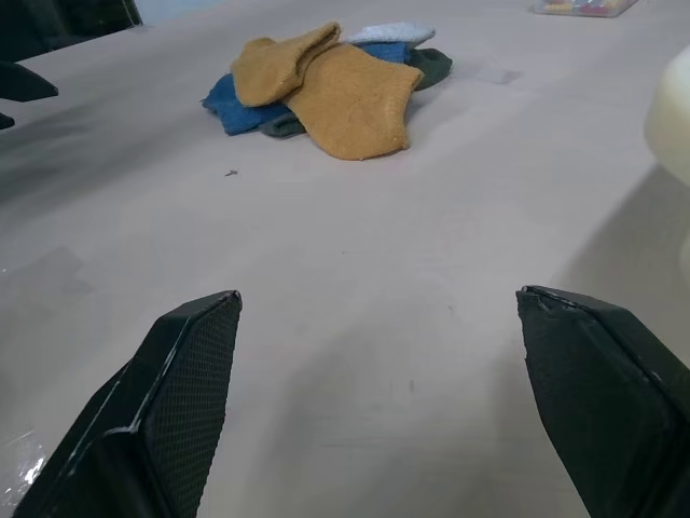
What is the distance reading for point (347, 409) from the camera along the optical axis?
0.466ft

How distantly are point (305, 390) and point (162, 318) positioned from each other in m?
0.081

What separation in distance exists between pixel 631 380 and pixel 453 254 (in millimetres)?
134

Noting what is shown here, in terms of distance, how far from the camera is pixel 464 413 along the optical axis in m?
0.135

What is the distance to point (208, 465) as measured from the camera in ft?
0.254

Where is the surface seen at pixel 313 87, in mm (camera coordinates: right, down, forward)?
(-20, -124, 302)

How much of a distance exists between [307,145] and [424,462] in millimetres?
228

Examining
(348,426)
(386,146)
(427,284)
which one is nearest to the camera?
(348,426)

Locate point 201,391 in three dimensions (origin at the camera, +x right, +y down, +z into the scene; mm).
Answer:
(-25, 23, 75)

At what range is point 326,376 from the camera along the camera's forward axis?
0.499ft

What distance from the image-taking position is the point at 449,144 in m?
0.272

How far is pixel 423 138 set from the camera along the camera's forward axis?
11.14 inches

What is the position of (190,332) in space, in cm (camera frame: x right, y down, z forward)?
(-2.6, 1.2, 7.3)

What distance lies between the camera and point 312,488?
12.3cm

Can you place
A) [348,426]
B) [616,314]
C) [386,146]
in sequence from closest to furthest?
[616,314]
[348,426]
[386,146]

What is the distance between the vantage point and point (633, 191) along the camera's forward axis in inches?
8.49

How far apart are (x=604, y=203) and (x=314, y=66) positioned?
214 mm

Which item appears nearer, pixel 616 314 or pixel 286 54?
pixel 616 314

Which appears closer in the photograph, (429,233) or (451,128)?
(429,233)

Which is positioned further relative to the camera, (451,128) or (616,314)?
(451,128)

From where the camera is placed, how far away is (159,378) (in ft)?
0.208

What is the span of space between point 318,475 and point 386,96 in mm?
236
